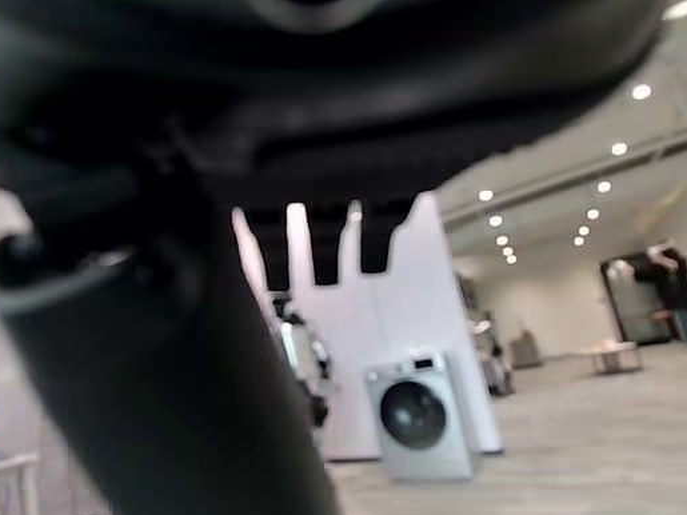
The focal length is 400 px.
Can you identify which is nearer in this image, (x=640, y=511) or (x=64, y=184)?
(x=64, y=184)

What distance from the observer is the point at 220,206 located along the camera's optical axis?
70 mm

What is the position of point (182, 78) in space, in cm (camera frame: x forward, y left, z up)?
(5.0, 2.0, 2.3)

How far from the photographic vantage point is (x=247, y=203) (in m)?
0.072

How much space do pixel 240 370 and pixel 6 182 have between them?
4.6cm

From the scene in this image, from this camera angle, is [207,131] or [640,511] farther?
[640,511]

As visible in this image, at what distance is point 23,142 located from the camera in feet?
0.181

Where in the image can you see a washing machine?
(418, 416)

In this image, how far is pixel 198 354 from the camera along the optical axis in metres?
0.062

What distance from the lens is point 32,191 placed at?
0.192 ft

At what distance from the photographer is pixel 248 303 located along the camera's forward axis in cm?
7.0

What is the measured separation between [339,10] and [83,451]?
75mm

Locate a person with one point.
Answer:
(679, 295)

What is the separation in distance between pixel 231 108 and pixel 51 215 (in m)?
0.033

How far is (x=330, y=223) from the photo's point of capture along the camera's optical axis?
130 mm

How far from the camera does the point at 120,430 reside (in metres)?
0.061

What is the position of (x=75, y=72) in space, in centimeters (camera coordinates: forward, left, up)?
(4.9, 3.3, 2.3)
